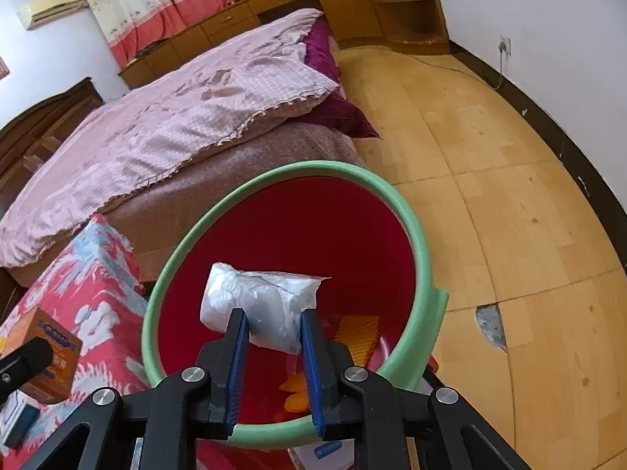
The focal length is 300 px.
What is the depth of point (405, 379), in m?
0.149
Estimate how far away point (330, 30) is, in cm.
177.8
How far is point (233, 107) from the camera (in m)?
0.562
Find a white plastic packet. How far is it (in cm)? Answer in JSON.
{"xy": [272, 298], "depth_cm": 11.9}
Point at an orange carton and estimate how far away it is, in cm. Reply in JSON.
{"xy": [50, 387], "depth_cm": 12.6}
